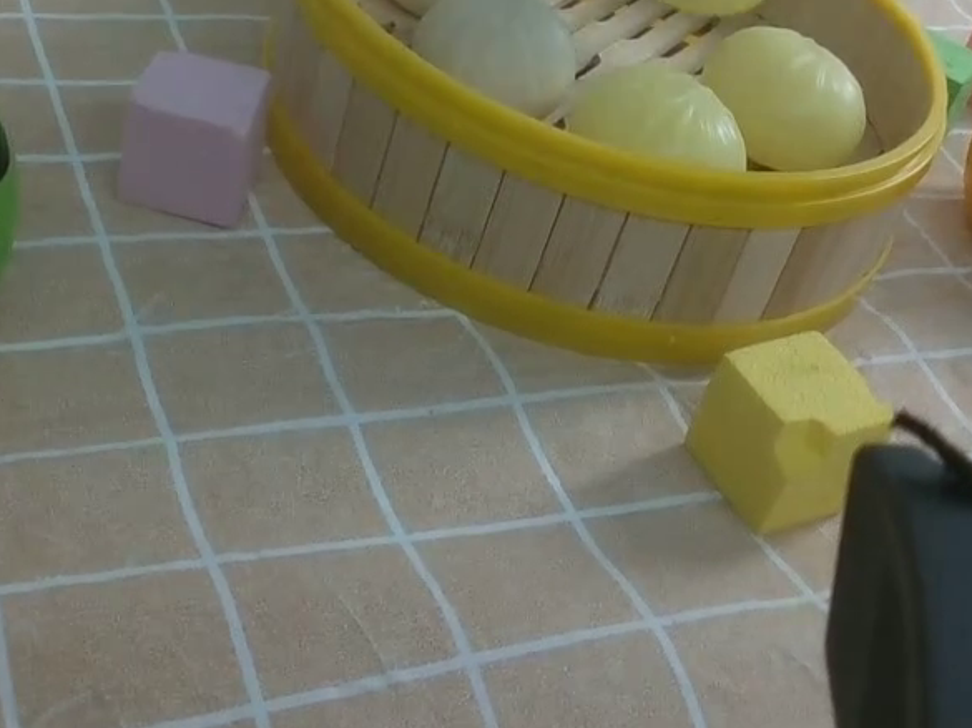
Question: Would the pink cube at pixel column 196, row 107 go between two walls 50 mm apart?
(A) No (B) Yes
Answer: (B) Yes

